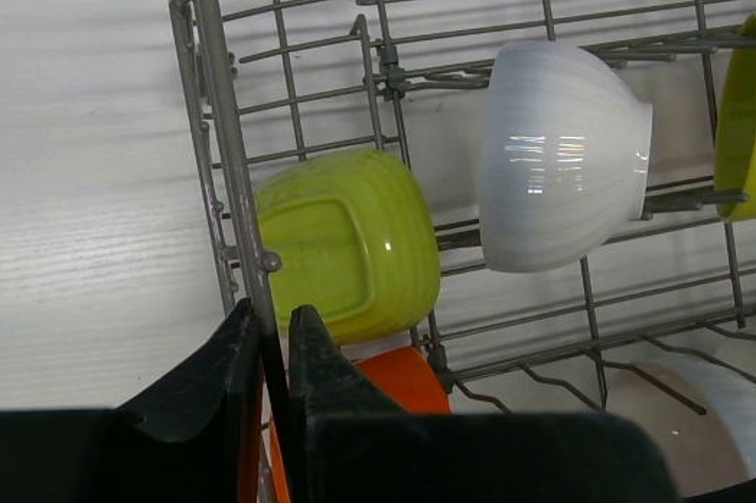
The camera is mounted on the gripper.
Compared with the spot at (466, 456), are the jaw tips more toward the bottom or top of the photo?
top
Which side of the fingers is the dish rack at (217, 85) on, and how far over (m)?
0.014 m left
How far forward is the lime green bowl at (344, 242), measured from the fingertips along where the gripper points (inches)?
3.3 in
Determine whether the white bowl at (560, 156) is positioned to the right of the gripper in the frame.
yes
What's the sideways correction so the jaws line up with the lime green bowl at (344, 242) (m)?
0.024 m right
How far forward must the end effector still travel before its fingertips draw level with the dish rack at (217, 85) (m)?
0.027 m
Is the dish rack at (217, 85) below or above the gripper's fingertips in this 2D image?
above
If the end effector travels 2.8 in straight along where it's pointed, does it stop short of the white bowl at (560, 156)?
yes
